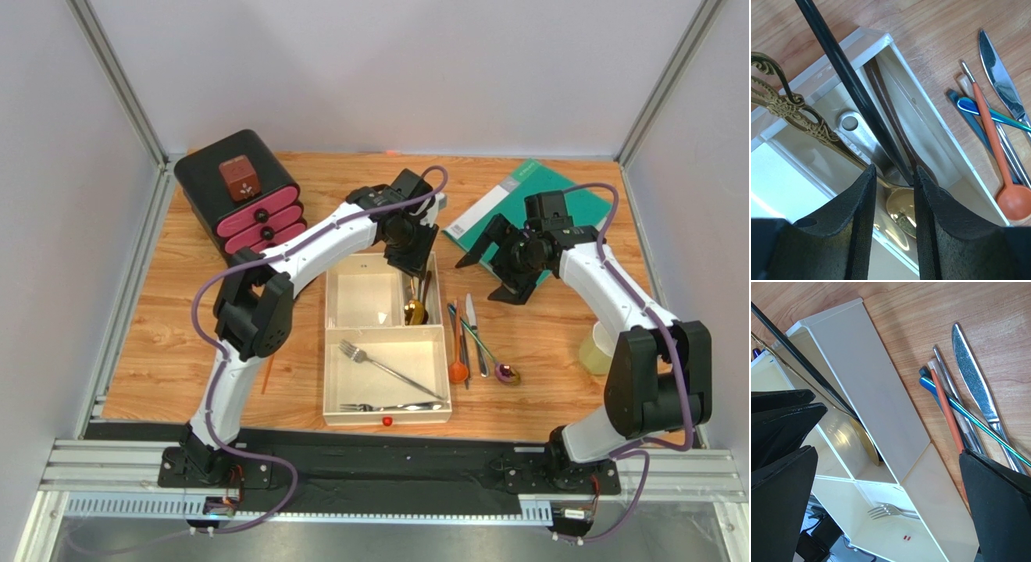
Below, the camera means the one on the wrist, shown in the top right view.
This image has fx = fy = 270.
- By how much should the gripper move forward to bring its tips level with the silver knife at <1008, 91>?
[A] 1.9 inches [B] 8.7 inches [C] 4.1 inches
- C
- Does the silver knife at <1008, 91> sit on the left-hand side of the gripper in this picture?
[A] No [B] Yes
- A
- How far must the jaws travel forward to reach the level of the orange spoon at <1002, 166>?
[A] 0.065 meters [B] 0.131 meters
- A
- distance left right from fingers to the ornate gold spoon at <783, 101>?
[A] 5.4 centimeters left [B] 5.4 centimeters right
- A
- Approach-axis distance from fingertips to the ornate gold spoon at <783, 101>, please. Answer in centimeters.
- 1.4 centimeters
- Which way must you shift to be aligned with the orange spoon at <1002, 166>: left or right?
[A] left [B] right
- B
